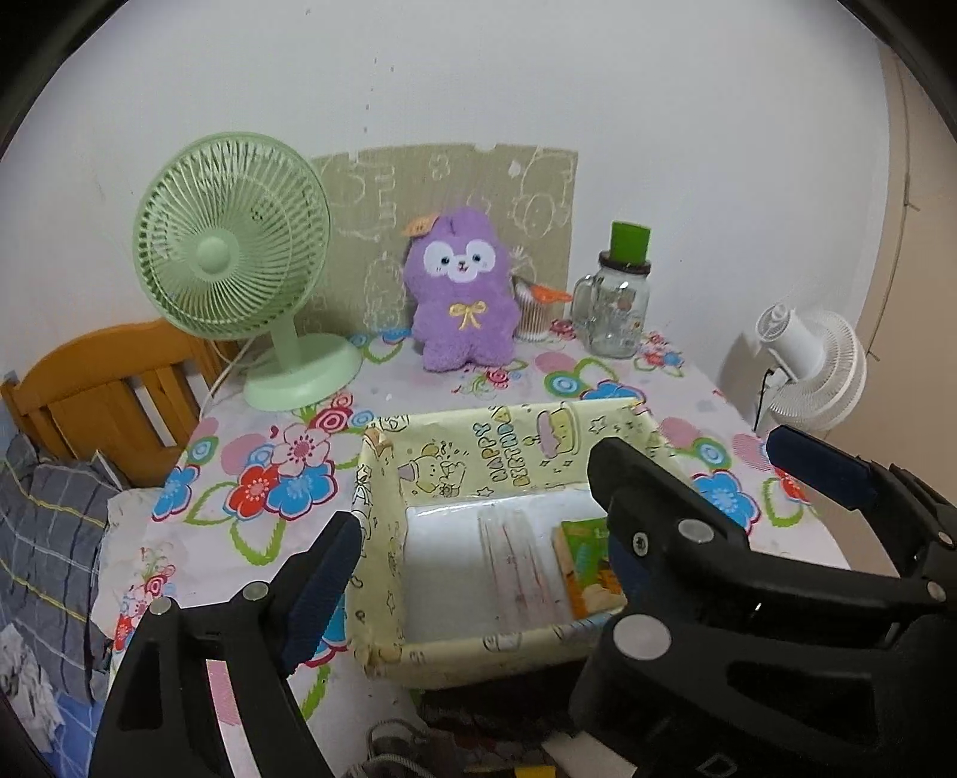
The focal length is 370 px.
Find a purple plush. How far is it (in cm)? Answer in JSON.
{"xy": [460, 298], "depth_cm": 43.4}
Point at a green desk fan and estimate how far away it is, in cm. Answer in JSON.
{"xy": [230, 260], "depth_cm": 24.9}
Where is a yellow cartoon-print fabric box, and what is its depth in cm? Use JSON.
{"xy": [454, 467], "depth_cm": 26.5}
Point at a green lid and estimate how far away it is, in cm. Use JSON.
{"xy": [630, 242], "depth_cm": 40.7}
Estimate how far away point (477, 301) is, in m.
0.438
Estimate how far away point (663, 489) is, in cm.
7.1
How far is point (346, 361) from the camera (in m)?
0.464
